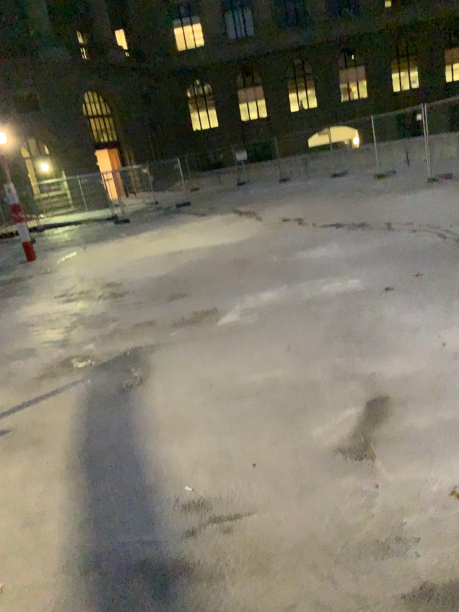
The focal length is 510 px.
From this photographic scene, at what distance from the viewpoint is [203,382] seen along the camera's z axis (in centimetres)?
398

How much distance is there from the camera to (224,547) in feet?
7.56

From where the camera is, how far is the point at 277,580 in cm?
210

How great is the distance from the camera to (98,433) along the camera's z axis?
3.45 m

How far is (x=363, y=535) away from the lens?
2.22 metres

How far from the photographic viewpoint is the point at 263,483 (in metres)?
2.66

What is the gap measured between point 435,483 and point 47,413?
2769 mm

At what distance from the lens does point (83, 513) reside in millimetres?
2682

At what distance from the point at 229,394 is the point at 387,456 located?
133 centimetres

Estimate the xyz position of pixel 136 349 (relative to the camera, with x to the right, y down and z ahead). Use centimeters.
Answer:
(-90, 49, 497)

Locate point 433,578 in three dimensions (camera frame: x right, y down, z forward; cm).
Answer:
(79, 108, 197)

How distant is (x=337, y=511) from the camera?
7.80 ft

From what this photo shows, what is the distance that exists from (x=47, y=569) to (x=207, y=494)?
82cm

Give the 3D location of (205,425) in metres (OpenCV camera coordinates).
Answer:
(-0.15, 0.82, 3.32)

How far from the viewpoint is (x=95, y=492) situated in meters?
2.83

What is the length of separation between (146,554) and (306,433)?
1159 millimetres
